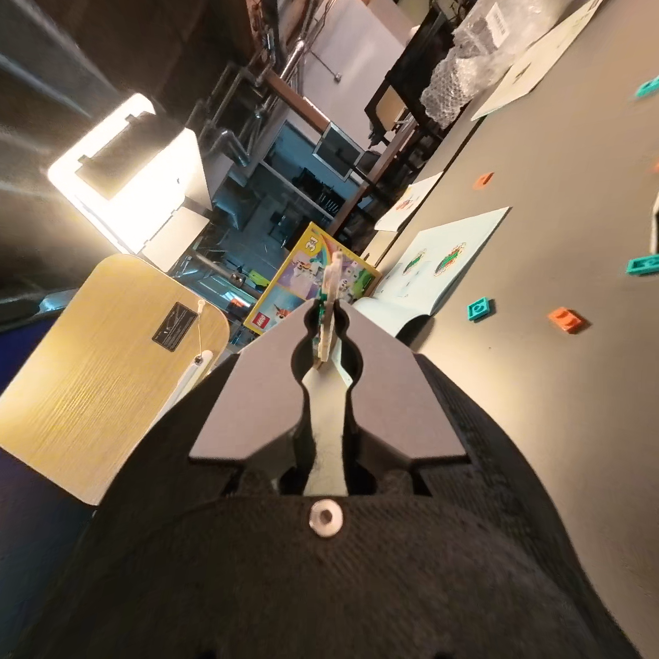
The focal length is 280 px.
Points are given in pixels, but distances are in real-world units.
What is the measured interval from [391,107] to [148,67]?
2917 mm

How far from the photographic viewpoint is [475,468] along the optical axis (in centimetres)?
6.2

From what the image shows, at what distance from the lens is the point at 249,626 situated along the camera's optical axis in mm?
39

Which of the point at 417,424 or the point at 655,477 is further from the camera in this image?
the point at 655,477

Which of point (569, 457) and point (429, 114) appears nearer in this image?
point (569, 457)

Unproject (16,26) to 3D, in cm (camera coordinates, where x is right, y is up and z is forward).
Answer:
(-180.9, 175.4, 160.1)

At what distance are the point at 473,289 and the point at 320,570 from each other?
0.25 meters

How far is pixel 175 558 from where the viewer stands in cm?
4.5

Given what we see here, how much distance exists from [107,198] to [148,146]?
109mm

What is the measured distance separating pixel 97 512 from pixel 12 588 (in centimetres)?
134.5

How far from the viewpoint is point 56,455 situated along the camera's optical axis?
41.0 centimetres

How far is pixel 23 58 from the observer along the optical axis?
67.41 inches

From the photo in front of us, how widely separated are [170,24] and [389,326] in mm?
4782

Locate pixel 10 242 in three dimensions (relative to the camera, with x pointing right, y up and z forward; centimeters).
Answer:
(-321.5, 87.8, 278.9)

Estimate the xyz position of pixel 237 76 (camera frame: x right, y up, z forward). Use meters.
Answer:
(-1.330, 3.649, 3.991)

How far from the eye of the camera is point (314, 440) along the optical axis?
33.1 centimetres

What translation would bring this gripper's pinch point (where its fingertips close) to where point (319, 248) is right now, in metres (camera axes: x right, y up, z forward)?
(-0.017, 0.112, 0.281)

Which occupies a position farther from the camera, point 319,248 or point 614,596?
point 319,248

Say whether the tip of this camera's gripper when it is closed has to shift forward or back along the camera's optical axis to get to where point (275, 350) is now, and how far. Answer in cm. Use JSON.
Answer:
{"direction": "back", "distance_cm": 5.5}

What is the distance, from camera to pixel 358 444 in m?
0.07

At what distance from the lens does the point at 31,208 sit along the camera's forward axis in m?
2.77

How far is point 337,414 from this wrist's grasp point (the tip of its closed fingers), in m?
0.20

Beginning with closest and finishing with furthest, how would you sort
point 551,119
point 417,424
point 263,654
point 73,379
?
point 263,654 → point 417,424 → point 551,119 → point 73,379

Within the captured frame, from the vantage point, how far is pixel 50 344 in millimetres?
422

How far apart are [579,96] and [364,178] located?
2035mm

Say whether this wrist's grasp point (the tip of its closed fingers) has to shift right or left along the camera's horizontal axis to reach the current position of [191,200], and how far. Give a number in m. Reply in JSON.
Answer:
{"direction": "left", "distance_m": 0.351}

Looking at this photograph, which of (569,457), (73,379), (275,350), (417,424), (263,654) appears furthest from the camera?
(73,379)
